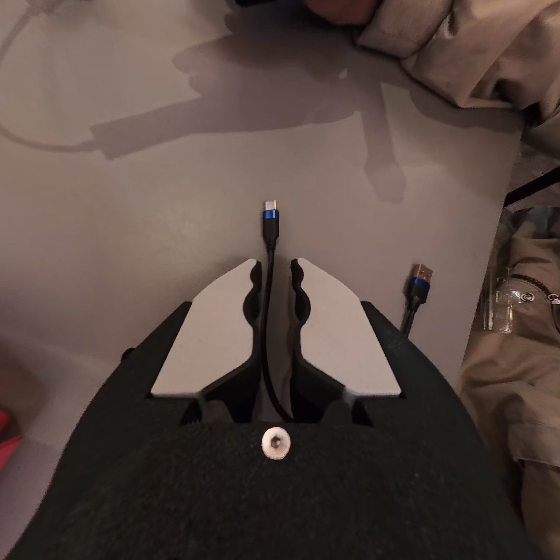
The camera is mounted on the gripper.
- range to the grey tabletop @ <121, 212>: 13.9 cm
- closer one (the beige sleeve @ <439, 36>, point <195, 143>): Point <195, 143>
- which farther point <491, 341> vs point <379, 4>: Point <491, 341>
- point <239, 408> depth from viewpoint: 13.1 cm
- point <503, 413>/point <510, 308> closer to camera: Point <503, 413>
